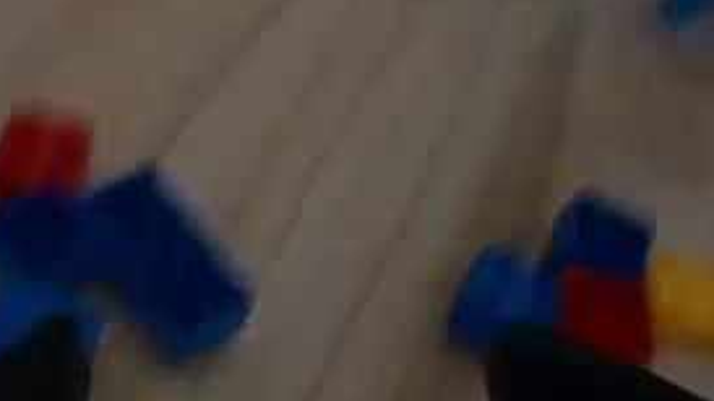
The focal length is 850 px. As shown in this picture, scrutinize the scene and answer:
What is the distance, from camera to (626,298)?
1.068 ft

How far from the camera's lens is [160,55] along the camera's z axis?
1.172 feet

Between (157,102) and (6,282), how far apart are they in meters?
0.116

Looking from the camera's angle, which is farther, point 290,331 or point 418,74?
point 418,74

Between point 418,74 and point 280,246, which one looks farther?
point 418,74

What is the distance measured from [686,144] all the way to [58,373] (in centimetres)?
38.6

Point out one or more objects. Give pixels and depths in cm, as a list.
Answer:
- red brick [37, 152]: 28.7 cm

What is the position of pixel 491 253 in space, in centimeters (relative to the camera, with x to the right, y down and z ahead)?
(4.8, 2.0, 32.3)

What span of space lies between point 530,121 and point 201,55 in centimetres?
15.2

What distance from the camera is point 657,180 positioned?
0.403m

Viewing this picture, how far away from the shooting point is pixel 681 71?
0.457 m

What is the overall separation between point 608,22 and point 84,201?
0.304 metres

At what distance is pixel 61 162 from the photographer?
0.944ft

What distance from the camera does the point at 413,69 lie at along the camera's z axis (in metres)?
0.399

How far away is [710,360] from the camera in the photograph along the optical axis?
334mm

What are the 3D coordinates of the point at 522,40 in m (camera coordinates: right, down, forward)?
(0.079, -0.079, 0.435)

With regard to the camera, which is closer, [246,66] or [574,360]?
[574,360]

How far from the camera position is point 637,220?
0.350 m
